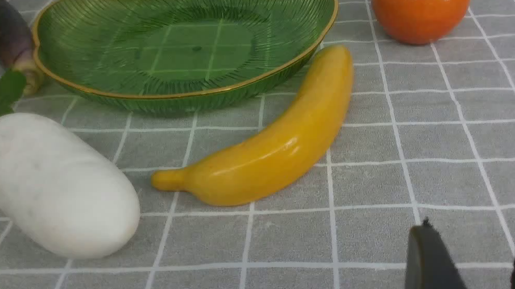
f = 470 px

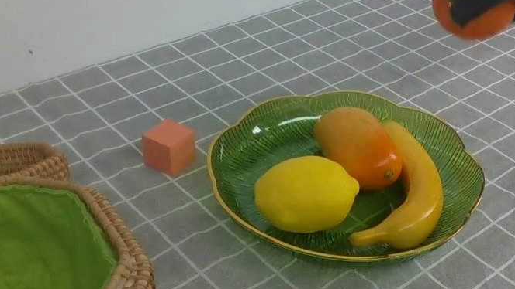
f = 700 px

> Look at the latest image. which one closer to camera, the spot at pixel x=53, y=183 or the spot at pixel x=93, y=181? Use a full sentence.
From the camera's viewpoint, the closer of the spot at pixel x=53, y=183 and the spot at pixel x=93, y=181 is the spot at pixel x=53, y=183.
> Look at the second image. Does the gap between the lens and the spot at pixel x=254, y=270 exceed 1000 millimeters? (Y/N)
N
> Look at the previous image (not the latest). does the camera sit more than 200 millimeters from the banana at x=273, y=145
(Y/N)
Y
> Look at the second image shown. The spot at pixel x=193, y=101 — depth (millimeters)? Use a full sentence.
The z-distance from the camera to the spot at pixel x=193, y=101 is 783 millimeters.
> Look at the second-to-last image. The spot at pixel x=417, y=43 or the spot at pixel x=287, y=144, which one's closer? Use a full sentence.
Comparing the spot at pixel x=287, y=144 with the spot at pixel x=417, y=43, the nearer to the camera is the spot at pixel x=287, y=144.
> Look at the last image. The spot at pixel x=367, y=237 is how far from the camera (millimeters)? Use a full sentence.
From where the picture was taken, the spot at pixel x=367, y=237 is about 560 millimeters away.
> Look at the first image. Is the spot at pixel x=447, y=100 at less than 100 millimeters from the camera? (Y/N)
N
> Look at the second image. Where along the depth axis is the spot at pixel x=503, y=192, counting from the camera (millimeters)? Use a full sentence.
The camera depth at the spot at pixel x=503, y=192 is 650 millimeters.
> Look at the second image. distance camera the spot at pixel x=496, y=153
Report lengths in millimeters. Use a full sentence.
The spot at pixel x=496, y=153 sits 699 millimeters from the camera.
